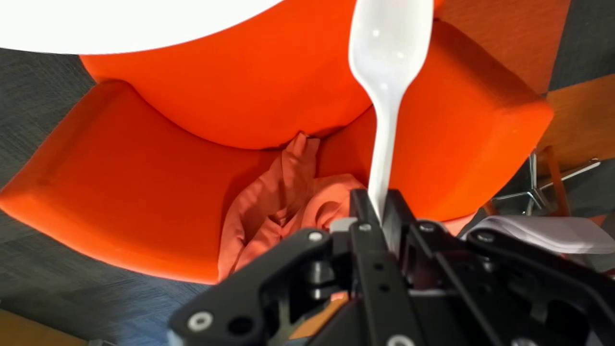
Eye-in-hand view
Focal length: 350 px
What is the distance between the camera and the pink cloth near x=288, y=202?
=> Approximately 924 mm.
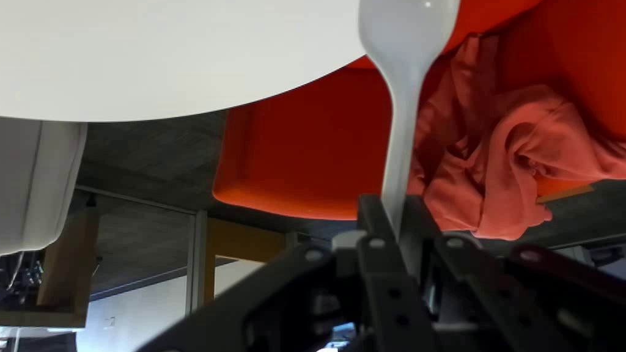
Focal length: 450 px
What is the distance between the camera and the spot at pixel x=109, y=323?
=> Approximately 4516 mm.
